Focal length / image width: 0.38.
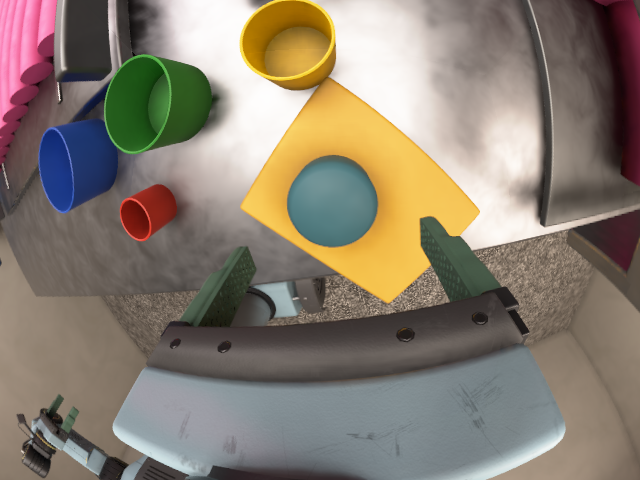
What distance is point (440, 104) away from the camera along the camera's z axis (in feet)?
0.719

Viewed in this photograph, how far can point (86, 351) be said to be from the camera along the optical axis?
132.8 cm

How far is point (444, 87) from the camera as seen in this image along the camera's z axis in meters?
0.209

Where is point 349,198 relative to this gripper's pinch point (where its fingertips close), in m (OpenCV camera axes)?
(0.017, -0.039, 0.054)

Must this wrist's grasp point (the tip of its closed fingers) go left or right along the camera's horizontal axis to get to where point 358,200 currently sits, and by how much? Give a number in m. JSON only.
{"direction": "right", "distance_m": 0.025}

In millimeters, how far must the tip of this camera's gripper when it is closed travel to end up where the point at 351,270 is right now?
159

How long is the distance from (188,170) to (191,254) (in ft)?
0.425

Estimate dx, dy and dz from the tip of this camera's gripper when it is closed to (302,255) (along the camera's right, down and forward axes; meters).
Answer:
(-0.031, 0.017, 0.168)

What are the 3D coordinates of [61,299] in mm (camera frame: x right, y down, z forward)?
(-2247, 517, 1208)

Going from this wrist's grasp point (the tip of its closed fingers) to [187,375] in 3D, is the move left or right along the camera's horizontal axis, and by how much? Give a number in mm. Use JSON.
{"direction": "left", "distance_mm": 45}

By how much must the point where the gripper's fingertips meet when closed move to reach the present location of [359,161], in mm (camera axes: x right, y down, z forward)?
(33, -85, 90)

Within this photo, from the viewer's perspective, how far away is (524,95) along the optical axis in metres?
0.192

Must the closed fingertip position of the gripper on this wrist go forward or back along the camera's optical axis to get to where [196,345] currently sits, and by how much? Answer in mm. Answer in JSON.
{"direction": "back", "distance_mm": 88}

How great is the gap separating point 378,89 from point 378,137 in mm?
56

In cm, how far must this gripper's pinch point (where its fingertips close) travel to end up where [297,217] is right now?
7.8

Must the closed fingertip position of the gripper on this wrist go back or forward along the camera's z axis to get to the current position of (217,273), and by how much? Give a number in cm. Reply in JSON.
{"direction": "back", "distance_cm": 2.3}

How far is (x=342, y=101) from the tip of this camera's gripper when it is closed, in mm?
155

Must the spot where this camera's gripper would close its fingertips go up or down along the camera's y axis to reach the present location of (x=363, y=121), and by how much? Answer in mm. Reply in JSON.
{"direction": "up", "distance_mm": 123}

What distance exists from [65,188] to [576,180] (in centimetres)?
81.3

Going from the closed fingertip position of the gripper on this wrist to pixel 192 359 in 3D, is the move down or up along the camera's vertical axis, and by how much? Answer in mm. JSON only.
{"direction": "down", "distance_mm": 32}
